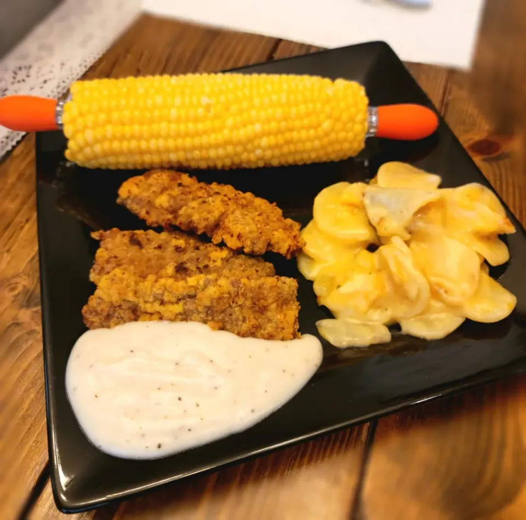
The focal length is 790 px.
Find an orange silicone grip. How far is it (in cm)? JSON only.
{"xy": [406, 122], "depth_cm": 48.0}
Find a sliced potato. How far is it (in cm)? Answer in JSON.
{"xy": [402, 281], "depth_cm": 42.2}
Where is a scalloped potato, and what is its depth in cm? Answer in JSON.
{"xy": [404, 257], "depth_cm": 42.6}
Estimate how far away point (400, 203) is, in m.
0.441
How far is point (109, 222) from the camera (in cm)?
45.5
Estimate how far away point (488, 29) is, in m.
0.624
